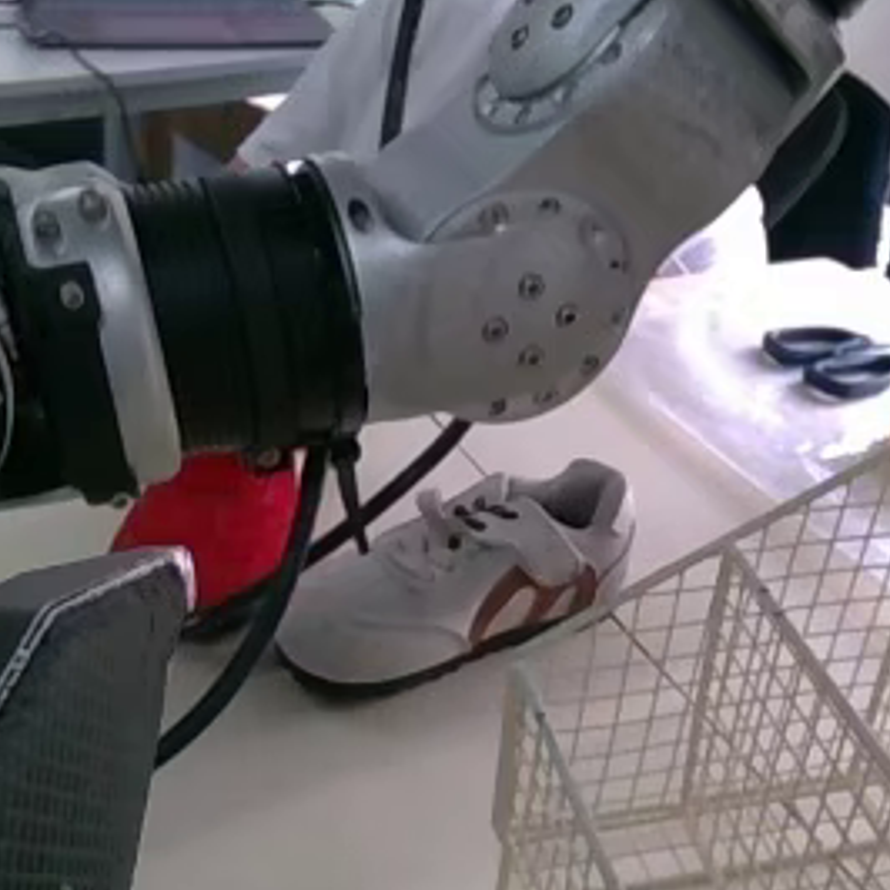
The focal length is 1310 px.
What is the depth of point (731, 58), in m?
0.27
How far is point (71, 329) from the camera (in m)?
0.24
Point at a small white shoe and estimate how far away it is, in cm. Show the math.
Position in the image: (500, 560)
Edge pixels: (422, 493), (487, 651)
Span in the image = √((487 - 422)² + (651 - 493)²) = 171 px
Physical span ≈ 6.7 cm
Distance from the camera = focal length · physical span / span in the image = 1310 · 6.7 / 171 = 51.3 cm
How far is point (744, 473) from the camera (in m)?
0.64
